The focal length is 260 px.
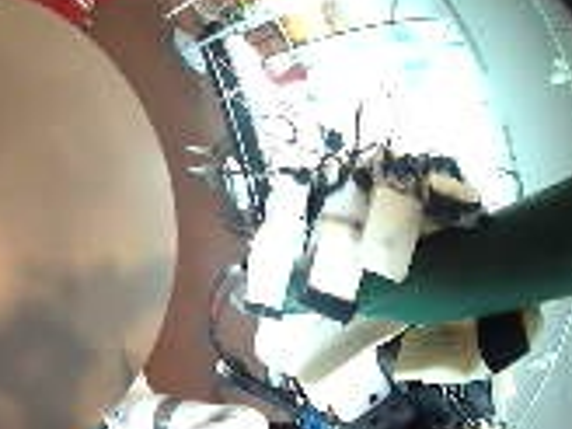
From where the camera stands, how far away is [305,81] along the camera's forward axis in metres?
2.689

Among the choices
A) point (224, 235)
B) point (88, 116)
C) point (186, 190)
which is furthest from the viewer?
point (224, 235)

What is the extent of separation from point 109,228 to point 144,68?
6.799 ft

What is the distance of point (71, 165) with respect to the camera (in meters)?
0.360

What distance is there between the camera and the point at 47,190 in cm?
30.3

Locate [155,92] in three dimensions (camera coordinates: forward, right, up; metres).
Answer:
(1.913, -0.959, 1.050)

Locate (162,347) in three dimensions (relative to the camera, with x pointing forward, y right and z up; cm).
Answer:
(128.2, -70.1, -77.9)

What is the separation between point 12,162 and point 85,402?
409 mm

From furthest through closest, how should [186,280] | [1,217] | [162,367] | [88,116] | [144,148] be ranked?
[186,280] → [162,367] → [144,148] → [88,116] → [1,217]

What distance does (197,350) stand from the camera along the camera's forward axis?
5.226ft

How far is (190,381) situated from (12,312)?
1.616 meters

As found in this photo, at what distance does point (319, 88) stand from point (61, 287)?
2.865 metres

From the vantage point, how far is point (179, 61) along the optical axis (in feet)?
8.187

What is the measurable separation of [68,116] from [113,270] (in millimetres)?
311

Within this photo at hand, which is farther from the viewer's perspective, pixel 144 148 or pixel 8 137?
pixel 144 148

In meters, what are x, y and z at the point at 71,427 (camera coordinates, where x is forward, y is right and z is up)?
(0.208, -0.300, -0.312)

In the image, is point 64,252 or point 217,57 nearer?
point 64,252

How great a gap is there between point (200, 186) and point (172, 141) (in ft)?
1.487

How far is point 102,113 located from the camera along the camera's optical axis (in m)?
0.459

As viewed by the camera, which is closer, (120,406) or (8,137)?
(8,137)

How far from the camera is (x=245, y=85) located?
10.600ft

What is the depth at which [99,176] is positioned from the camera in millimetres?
417

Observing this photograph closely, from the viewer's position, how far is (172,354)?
1353 mm
